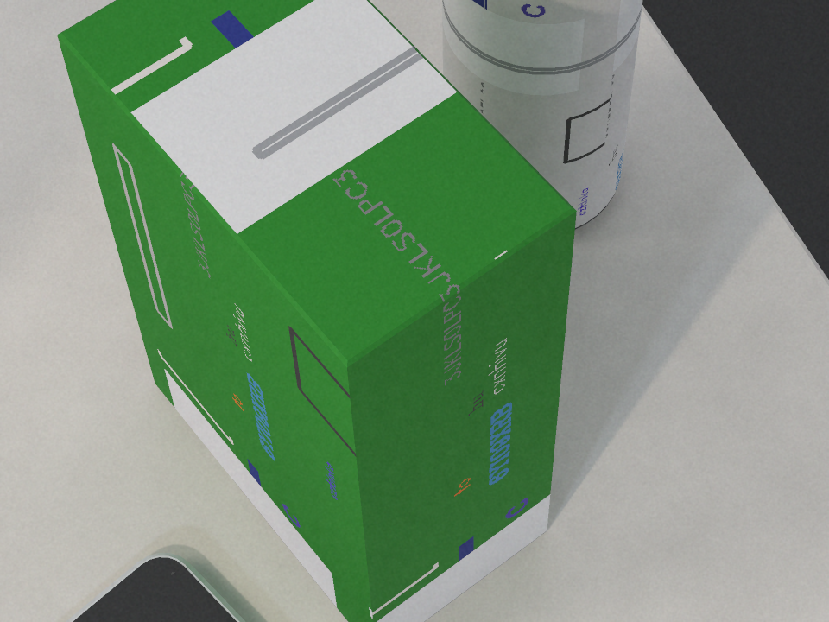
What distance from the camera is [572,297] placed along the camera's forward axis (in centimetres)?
57.5

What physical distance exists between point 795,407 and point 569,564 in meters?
0.080

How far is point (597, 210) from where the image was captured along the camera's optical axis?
58.1 centimetres

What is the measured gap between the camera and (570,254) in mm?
414

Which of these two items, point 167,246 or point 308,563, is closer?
point 167,246

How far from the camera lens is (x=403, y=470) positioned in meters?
0.440

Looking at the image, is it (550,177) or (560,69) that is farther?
(550,177)

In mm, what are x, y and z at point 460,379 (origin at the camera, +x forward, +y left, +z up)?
(424, -10, -15)

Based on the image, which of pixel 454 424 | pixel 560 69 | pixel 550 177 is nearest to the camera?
pixel 454 424

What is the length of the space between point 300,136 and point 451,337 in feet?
0.170

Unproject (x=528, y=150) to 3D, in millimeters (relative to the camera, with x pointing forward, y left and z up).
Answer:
(543, -31, 44)

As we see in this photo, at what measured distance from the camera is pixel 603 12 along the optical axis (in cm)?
49.7

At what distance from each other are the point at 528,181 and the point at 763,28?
1.148 m

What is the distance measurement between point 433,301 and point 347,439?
42 millimetres

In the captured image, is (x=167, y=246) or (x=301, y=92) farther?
(x=167, y=246)

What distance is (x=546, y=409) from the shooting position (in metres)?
0.470

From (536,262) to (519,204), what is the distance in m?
0.013

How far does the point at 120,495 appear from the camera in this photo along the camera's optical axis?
546 millimetres

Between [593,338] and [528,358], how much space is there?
13.0 centimetres

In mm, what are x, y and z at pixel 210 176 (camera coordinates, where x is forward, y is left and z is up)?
(406, 42, 27)

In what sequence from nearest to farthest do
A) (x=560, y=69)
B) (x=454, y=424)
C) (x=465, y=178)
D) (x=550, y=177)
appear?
(x=465, y=178) < (x=454, y=424) < (x=560, y=69) < (x=550, y=177)

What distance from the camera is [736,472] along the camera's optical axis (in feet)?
1.792

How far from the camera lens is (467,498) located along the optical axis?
0.479 meters
